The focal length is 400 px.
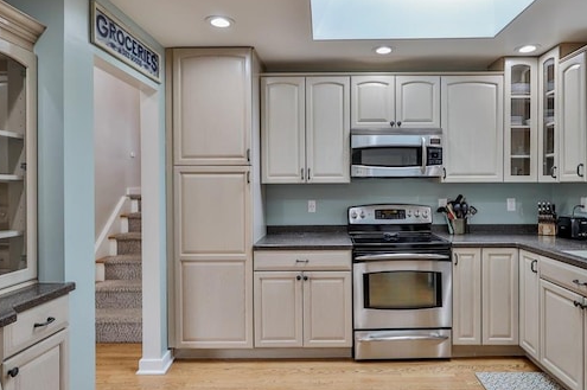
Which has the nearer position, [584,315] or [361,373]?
[584,315]

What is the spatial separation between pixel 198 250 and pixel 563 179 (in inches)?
110

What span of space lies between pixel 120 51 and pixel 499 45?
262cm

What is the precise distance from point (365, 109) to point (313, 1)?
3.19ft

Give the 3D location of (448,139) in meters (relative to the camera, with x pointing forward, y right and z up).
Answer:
(3.24, 1.31, 0.47)

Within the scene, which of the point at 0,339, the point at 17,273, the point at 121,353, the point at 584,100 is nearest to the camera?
the point at 0,339

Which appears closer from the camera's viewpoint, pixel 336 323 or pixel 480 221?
pixel 336 323

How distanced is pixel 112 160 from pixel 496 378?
4201 mm

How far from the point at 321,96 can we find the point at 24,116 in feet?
6.82

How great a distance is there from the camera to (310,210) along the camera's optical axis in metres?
3.64

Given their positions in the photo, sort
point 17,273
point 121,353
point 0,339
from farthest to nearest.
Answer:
point 121,353
point 17,273
point 0,339

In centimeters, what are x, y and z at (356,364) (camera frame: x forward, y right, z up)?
(295, 47, -127)

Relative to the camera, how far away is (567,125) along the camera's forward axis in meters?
2.77

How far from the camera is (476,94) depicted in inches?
126

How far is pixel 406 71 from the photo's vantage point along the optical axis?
11.4 ft

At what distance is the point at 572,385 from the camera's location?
2.21m

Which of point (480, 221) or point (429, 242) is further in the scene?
point (480, 221)

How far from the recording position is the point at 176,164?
305cm

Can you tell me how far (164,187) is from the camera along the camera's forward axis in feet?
9.93

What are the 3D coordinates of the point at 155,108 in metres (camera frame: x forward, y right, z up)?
(2.94, -0.98, 0.62)

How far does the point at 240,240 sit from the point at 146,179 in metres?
0.80

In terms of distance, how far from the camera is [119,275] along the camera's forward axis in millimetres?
3971

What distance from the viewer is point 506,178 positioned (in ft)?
10.5
